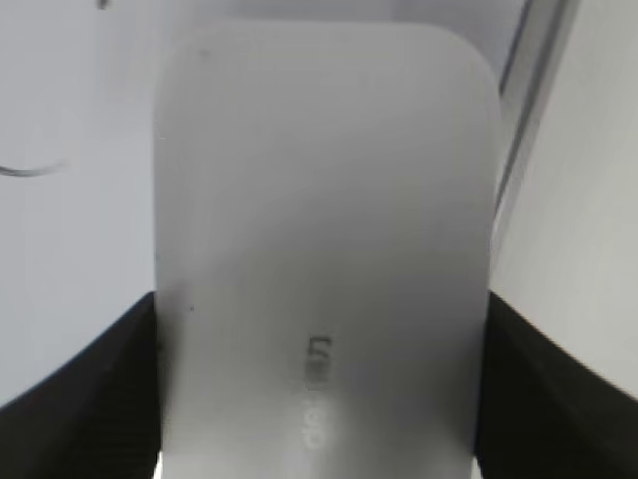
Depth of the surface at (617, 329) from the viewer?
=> Around 25 cm.
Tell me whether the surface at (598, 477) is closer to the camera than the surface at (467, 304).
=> Yes.
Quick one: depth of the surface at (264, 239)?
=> Around 10 cm.
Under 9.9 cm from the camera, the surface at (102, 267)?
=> No.
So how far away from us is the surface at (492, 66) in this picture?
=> Around 20 cm.
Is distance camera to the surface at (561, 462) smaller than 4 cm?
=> No.
